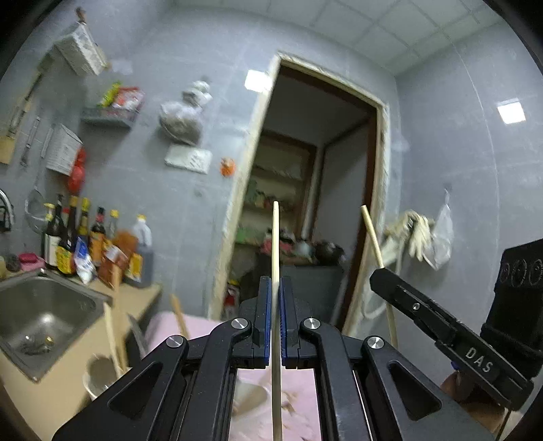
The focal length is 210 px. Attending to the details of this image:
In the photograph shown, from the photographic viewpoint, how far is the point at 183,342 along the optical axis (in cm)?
7.0

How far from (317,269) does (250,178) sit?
126.7 cm

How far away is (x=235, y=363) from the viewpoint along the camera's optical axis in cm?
7.0

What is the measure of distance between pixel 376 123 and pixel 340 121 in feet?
2.51

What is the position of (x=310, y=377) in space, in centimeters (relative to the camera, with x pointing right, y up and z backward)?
(8.2, -32.0, -36.3)

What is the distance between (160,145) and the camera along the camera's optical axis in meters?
0.69

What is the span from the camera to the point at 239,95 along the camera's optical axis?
769 millimetres

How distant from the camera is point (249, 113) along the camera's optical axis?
787mm

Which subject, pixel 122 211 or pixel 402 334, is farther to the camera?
pixel 402 334

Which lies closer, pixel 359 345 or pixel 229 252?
pixel 359 345

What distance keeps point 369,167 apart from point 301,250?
78.8 cm

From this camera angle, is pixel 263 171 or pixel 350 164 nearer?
pixel 350 164

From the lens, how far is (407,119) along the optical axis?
94.3 cm

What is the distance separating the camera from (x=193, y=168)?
2.389ft

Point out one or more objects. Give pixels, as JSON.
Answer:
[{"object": "chopstick", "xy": [276, 258]}]

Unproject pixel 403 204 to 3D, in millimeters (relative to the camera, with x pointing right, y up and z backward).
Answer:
(707, 135, -960)

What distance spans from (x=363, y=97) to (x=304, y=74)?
38.3 centimetres

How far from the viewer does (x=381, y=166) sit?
1.00 meters
